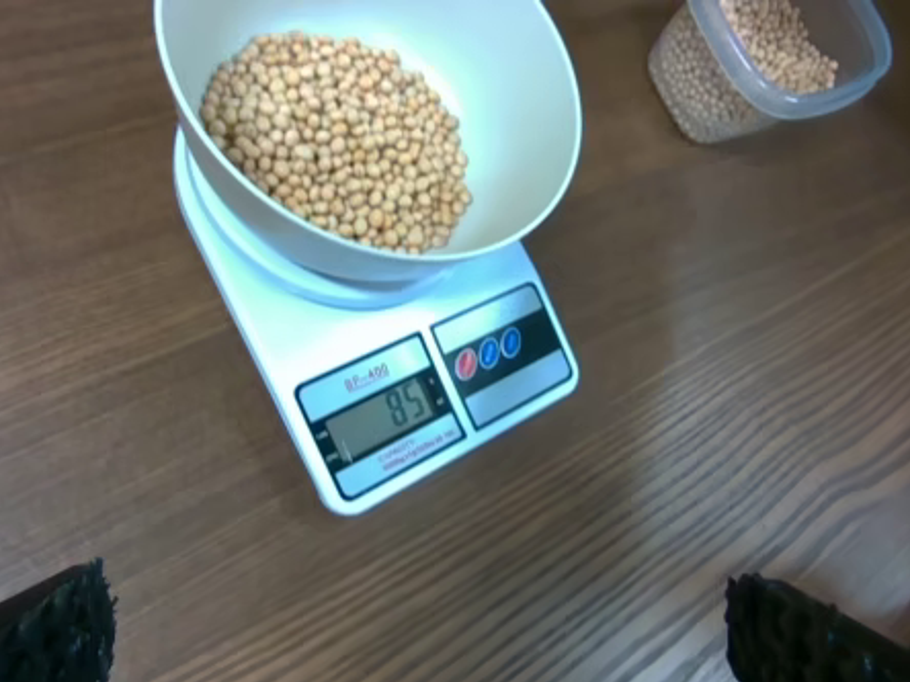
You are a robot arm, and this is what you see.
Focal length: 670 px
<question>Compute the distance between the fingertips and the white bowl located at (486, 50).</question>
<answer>28.1cm, roughly.</answer>
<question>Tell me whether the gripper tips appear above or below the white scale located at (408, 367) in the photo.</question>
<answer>The gripper tips appear below the white scale located at (408, 367) in the photo.</answer>
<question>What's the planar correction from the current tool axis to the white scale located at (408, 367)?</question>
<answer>You'd move 1.2cm left and 6.2cm down.</answer>
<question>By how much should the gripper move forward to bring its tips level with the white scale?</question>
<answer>20.6cm or so.</answer>
